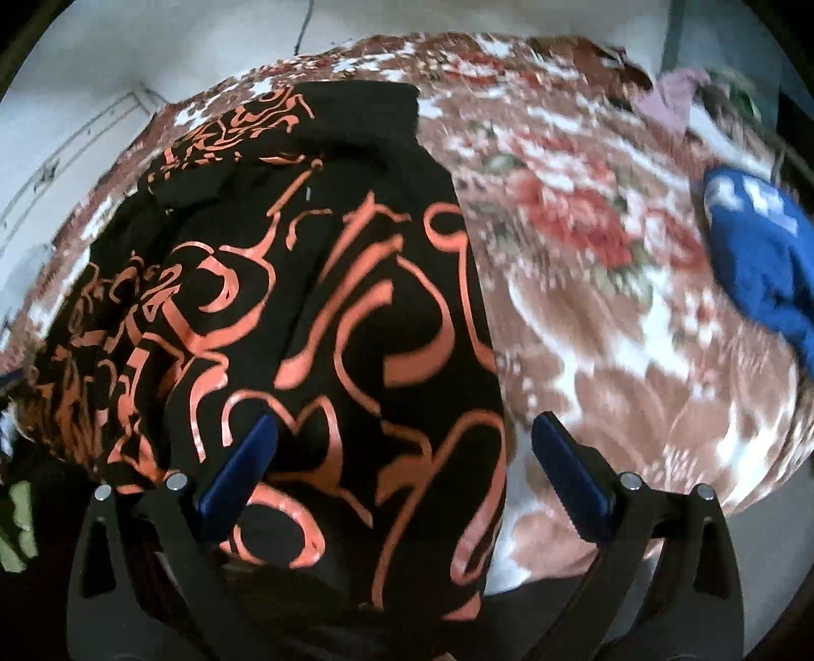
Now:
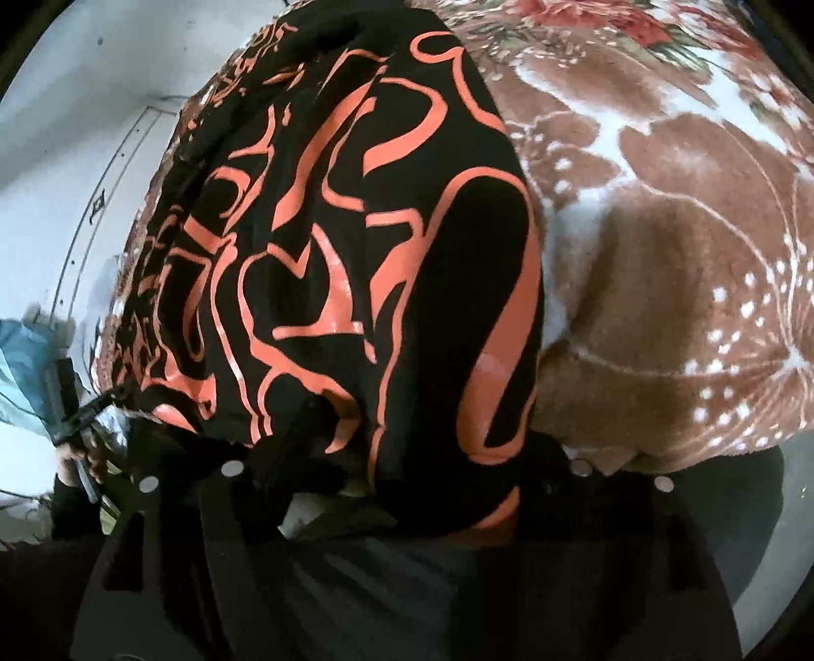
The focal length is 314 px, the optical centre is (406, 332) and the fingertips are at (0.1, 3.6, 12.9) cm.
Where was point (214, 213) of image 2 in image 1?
[195, 303]
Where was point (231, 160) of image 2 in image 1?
[222, 253]
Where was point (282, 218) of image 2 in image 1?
[288, 381]
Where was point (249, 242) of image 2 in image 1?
[239, 372]
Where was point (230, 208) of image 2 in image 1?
[211, 304]
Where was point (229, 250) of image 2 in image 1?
[218, 373]
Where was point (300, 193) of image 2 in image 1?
[309, 360]
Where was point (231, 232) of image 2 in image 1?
[220, 352]
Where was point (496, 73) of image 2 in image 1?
[490, 278]
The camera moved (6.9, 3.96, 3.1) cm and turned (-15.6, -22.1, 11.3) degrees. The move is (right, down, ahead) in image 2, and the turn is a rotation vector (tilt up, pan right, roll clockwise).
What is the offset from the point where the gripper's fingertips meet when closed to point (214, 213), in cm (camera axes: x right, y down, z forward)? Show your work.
Match in image 1: (195, 303)
Lens distortion: too large to triangulate
Depth by eye ≈ 18.9 cm
Right of the camera ≈ -14.2 cm
Down from the camera ≈ -8.8 cm
From the fingertips = (right, down, depth) - fingertips = (-14.2, -8.8, 18.9) - (0.1, 3.6, 12.9) = (-14.3, -12.4, 6.0) cm
Between the fingers? no
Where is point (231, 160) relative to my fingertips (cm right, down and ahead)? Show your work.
Match in image 1: (222, 253)
Lens distortion: too large to triangulate
Depth by eye ≈ 19.8 cm
Right of the camera ≈ -14.2 cm
Down from the camera ≈ -13.9 cm
From the fingertips = (right, down, depth) - fingertips = (-14.2, -13.9, 19.8) - (0.1, 3.6, 12.9) = (-14.3, -17.5, 6.9) cm
Between the fingers? no
